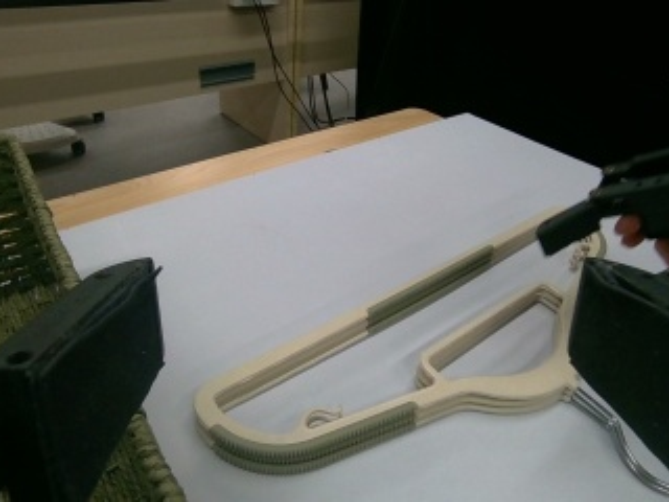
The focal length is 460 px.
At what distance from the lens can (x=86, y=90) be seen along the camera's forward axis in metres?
1.31

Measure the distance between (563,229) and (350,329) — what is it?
6.34 inches

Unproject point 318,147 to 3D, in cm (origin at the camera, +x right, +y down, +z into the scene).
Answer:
(-2.2, -14.4, 63.1)

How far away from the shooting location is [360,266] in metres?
0.40

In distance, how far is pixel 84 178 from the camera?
1609mm

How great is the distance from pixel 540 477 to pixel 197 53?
5.088 feet

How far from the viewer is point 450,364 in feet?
1.05

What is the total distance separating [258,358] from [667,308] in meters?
0.26

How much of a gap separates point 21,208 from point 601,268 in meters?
0.35

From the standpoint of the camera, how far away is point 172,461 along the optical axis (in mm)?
249

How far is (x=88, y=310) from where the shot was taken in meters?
0.07

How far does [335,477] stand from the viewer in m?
0.25

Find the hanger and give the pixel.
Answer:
[417, 291]

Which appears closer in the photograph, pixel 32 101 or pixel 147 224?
pixel 147 224

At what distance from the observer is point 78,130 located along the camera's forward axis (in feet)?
6.28

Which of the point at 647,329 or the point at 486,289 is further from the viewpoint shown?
the point at 486,289

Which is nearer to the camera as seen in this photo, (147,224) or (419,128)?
(147,224)

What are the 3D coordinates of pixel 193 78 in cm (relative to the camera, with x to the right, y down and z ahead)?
(-47.7, -58.2, 151.0)
